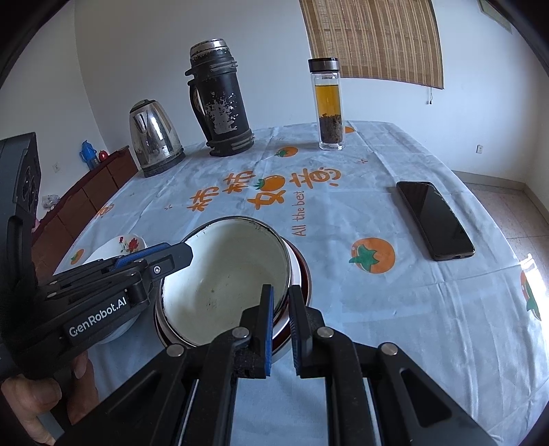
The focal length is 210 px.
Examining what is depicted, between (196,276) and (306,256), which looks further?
(306,256)

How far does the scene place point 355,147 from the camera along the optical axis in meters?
0.442

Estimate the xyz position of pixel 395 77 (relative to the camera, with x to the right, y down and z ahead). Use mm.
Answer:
(965, -1292, 1144)

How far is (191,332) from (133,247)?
0.183 m

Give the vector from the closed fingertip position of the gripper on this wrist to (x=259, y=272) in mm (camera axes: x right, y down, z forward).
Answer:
(-14, -9, 30)

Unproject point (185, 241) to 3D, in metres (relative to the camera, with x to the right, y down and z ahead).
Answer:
(-0.077, 0.005, 0.166)

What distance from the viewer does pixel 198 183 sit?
43.2 centimetres

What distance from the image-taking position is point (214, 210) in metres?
0.338

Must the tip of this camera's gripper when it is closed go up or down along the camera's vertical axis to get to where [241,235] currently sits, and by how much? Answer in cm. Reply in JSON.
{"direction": "up", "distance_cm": 3.7}

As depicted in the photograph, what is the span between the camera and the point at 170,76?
1.315 meters

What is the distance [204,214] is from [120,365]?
0.264 meters

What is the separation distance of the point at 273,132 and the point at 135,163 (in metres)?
2.280

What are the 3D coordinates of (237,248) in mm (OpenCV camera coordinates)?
(-33, 10, 172)

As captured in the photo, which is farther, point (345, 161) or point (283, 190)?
point (345, 161)

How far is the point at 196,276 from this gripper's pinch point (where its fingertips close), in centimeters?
7.9

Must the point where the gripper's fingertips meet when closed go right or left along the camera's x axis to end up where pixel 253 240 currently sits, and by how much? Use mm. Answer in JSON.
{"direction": "left", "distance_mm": 19}

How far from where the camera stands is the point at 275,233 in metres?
0.149

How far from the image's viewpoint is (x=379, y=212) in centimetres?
26.7

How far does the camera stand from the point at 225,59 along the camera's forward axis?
36.3 centimetres

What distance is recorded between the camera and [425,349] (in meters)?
0.131

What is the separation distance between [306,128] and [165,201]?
0.463m

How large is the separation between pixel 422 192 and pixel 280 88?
159.3 centimetres

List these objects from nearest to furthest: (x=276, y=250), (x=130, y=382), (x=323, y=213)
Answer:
(x=130, y=382), (x=276, y=250), (x=323, y=213)

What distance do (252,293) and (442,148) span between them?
7.300 ft

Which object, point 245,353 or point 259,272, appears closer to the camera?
point 245,353

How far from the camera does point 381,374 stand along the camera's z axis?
5.5cm

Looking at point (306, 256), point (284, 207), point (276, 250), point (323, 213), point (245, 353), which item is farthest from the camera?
point (284, 207)
